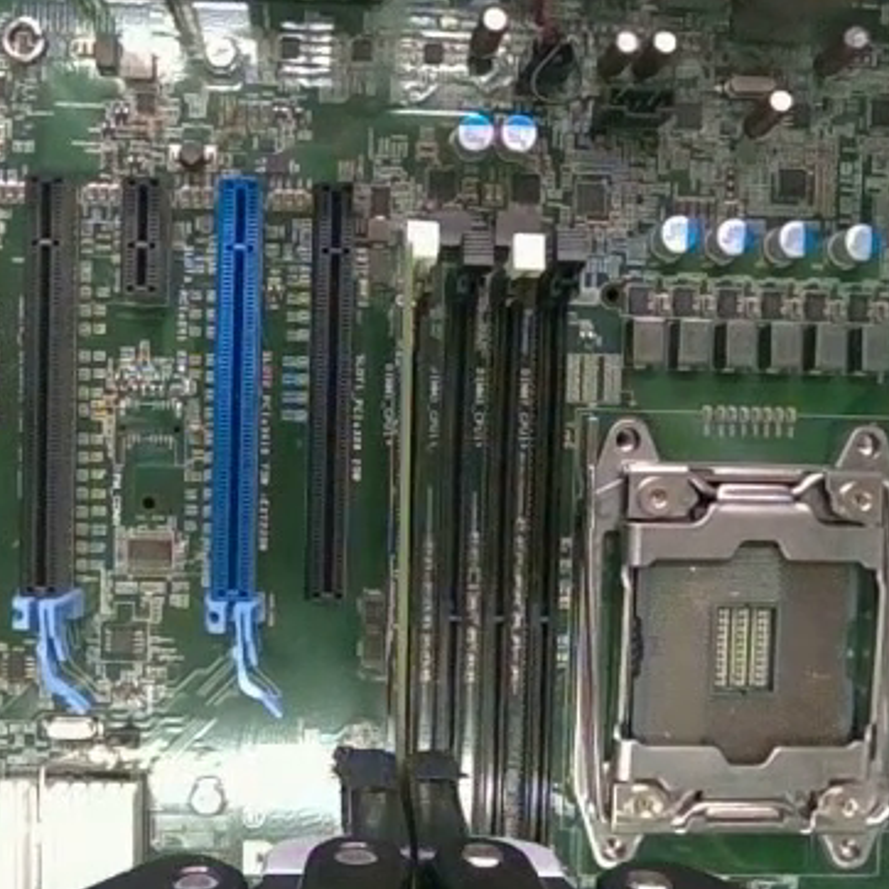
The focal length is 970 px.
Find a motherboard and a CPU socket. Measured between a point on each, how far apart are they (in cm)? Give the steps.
Motherboard: at (423, 372), depth ~ 21.7 cm
CPU socket: at (745, 605), depth ~ 22.0 cm
Difference in the image plane ~ 9.1 cm
Depth difference = 22.0 - 21.7 = 0.3 cm
Distance = sqrt(difference in the image plane**2 + depth difference**2) = sqrt(9.1**2 + 0.3**2) = 9.1 cm
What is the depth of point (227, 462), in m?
0.21
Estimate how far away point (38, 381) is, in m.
0.21
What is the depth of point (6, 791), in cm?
21.1
